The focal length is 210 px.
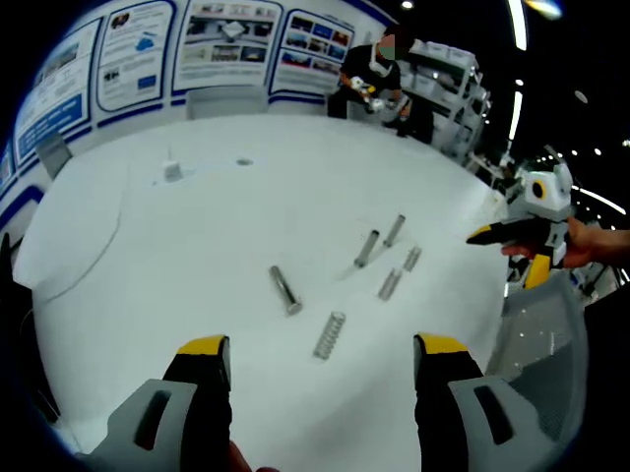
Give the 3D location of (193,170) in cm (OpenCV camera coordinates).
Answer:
(-26.6, -14.9, 36.9)

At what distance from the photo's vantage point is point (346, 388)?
0.158m

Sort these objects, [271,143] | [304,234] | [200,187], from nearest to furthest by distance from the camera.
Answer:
[304,234]
[200,187]
[271,143]

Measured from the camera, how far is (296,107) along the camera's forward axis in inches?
81.88

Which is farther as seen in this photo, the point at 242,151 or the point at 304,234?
the point at 242,151

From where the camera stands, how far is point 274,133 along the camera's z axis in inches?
25.31

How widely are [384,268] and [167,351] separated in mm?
286

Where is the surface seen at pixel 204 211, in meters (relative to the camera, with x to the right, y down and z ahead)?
(-0.177, -0.045, 0.286)

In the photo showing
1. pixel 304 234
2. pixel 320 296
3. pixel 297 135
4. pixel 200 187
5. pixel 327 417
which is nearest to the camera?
pixel 327 417

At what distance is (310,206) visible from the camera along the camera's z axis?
1.171ft

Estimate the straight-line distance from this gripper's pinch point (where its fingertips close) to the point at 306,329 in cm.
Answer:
8.9

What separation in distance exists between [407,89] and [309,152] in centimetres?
208.6

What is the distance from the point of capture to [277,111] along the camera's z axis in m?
1.978

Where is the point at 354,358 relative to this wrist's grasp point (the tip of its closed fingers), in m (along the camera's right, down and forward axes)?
(0.032, 0.059, 0.068)

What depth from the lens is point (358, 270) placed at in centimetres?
27.2

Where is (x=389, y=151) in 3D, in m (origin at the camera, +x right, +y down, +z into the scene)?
(0.303, -0.383, 0.807)

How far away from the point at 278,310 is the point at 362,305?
0.097 m

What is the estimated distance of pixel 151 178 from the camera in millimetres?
320

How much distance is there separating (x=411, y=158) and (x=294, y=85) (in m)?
1.814

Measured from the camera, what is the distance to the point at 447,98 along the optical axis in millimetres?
2058

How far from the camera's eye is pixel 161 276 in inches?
7.56

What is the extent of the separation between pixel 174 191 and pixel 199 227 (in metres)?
0.125

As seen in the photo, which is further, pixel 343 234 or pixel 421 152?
pixel 421 152

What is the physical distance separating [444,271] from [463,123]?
306.1 cm

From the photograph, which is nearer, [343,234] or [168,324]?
[168,324]

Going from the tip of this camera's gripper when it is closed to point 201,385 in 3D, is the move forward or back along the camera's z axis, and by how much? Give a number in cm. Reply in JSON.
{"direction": "back", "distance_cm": 5.9}

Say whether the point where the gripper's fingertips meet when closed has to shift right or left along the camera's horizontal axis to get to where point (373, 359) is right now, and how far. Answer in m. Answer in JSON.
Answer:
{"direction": "right", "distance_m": 0.053}
